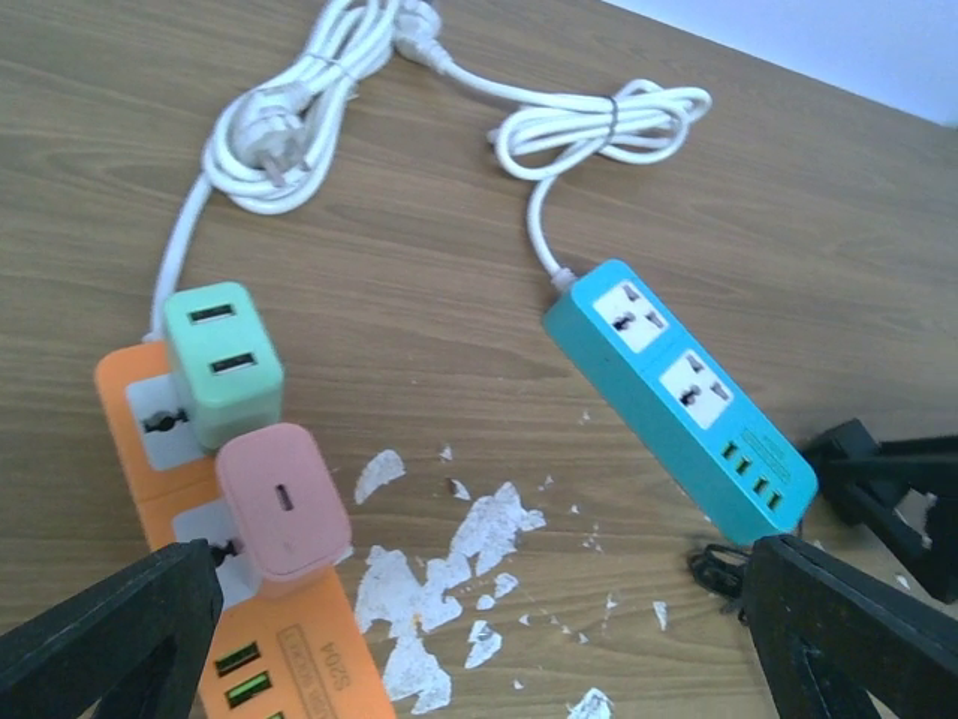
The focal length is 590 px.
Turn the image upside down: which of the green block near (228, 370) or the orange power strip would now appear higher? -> the orange power strip
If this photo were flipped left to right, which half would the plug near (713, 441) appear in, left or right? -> left
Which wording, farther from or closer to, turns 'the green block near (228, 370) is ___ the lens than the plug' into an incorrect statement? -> farther from
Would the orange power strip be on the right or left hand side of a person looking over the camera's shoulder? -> left
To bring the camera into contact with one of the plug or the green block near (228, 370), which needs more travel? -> the plug
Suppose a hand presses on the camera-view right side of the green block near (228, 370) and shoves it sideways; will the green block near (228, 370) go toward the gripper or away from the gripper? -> away from the gripper
